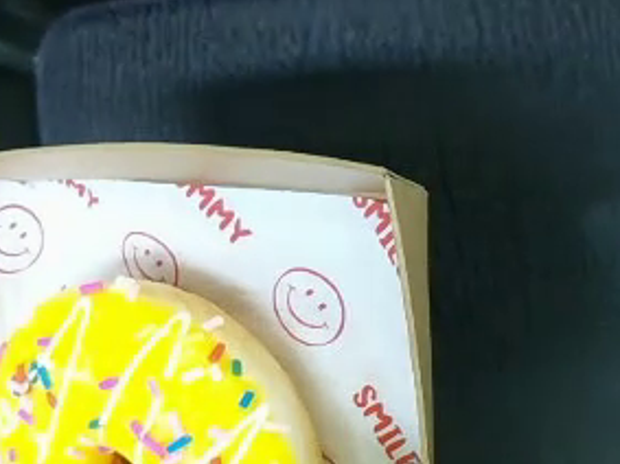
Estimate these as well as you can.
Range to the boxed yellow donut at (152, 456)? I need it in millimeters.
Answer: 160 millimeters
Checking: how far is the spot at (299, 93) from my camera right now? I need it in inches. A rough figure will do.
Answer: 10 inches
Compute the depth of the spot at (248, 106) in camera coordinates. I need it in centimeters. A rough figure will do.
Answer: 26 centimeters
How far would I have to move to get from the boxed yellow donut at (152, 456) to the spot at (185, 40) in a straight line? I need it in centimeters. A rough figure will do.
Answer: 15 centimeters
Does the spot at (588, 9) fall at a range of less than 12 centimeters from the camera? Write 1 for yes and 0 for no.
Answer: 0
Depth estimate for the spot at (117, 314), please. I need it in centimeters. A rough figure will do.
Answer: 16 centimeters
